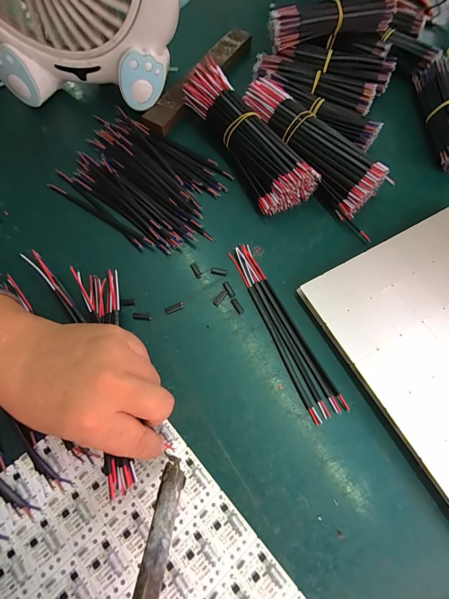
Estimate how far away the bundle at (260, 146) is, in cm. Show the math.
Edge pixels: (188, 75), (305, 201)
Physical size: about 18.2 cm
Size in the image = sqrt((305 - 188)^2 + (201 - 75)^2) = 172 px
Focal length: about 300 px
Depth = focal length * physical size / size in the image = 300 * 18.2 / 172 = 31.7 cm
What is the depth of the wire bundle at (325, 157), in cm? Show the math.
Edge pixels: (249, 83), (369, 200)
Physical size: about 18.0 cm
Size in the image = sqrt((369 - 249)^2 + (200 - 83)^2) = 168 px
Depth = focal length * physical size / size in the image = 300 * 18.0 / 168 = 32.1 cm
